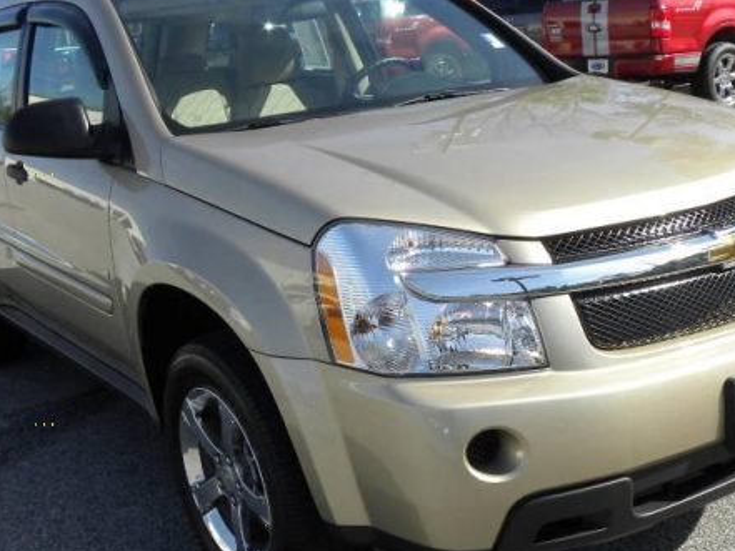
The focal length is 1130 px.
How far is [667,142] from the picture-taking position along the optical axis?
10.4 feet

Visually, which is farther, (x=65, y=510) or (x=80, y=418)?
(x=80, y=418)

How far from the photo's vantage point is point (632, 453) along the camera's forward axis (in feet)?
8.60

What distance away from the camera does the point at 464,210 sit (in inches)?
108

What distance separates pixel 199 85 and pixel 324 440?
152 cm

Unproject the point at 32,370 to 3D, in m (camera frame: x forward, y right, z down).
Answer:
(5.92, -1.76, 0.50)

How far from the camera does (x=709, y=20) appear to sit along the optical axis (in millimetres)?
12948

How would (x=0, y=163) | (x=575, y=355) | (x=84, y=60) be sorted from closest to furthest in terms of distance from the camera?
1. (x=575, y=355)
2. (x=84, y=60)
3. (x=0, y=163)

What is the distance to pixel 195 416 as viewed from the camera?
337 centimetres

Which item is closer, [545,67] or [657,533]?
[657,533]

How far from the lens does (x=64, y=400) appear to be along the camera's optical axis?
5343 millimetres

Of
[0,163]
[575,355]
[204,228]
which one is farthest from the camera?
[0,163]

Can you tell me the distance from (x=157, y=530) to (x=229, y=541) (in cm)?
62

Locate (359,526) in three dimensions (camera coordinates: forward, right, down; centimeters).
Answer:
(276, -2, 62)

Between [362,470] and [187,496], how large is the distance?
1015 millimetres

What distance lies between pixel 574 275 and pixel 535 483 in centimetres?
49

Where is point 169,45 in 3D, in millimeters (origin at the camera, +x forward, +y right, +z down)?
(3850, -668, -772)

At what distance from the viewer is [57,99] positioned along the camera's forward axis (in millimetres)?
3970

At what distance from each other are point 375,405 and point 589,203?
708 mm

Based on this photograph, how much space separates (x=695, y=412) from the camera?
268 centimetres

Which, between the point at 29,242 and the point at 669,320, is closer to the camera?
the point at 669,320

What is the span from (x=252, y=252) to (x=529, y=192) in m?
0.73

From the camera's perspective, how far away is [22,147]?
3.63 metres
